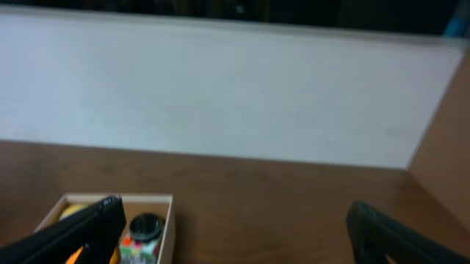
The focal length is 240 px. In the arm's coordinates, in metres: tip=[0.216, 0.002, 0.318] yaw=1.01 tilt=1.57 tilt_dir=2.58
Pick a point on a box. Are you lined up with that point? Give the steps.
Box: pixel (156, 204)
Going straight down, the gripper lands: below the image
Offset right in the image: about -0.130 m
Offset up in the image: about 0.245 m
Image right, in the arm's axes = (cos(yaw), sin(yaw)) = (cos(1.01), sin(1.01)) = (0.532, 0.847)
Image up, in the arm's axes = (-sin(yaw), cos(yaw)) = (-0.847, 0.532)
Move = offset right * image right + offset up * image up = -0.130 * (0.532, 0.847) + 0.245 * (-0.847, 0.532) = (-0.277, 0.020) m
Goal = tip + move = (0.216, 0.002) + (-0.277, 0.020) = (-0.061, 0.022) m
Distance to move = sqrt((-0.277)^2 + 0.020^2) = 0.278 m
Lined up (within 0.02 m)? 0.278 >= 0.02, so no
